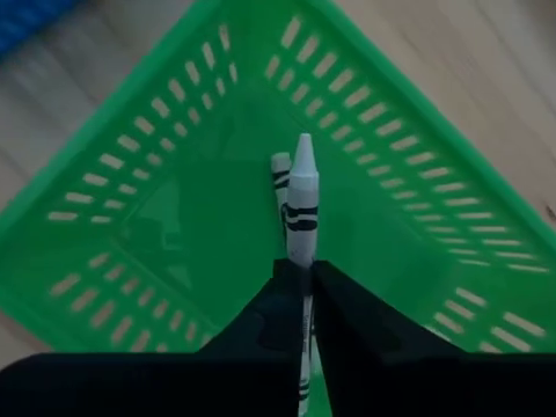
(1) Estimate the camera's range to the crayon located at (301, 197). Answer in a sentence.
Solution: The camera sees the crayon located at (301, 197) at a depth of 9.9 cm.
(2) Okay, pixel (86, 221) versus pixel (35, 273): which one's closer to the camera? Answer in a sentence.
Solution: Of pixel (86, 221) and pixel (35, 273), the camera is closer to pixel (35, 273).
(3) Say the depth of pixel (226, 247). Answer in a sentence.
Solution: From the lens, pixel (226, 247) is about 15.2 cm away.
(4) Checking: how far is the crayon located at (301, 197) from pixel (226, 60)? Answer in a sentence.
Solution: The actual distance between the crayon located at (301, 197) and pixel (226, 60) is close to 5.7 cm.
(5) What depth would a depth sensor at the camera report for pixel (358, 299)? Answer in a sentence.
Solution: Along the camera's viewing axis, pixel (358, 299) is 8.0 cm out.
